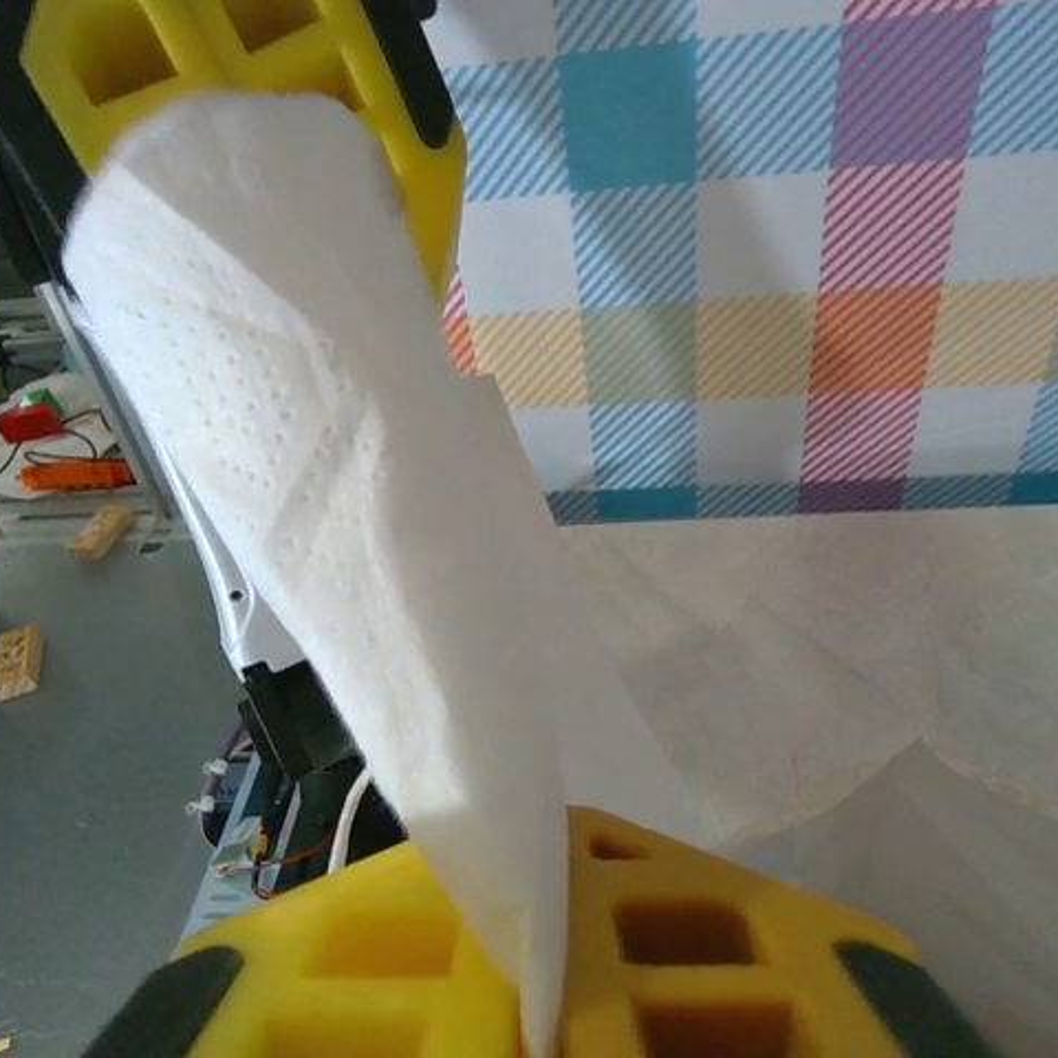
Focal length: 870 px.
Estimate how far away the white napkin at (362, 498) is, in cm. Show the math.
True size ≈ 6.6 cm
Edge pixels: (171, 108), (566, 914)
Size in the image = √((566 - 171)² + (914 - 108)²) = 898 px
Distance = focal length × true size / size in the image = 870 × 6.6 / 898 = 6.4 cm
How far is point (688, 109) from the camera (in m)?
0.554
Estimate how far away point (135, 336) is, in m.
0.065
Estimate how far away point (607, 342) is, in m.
0.671
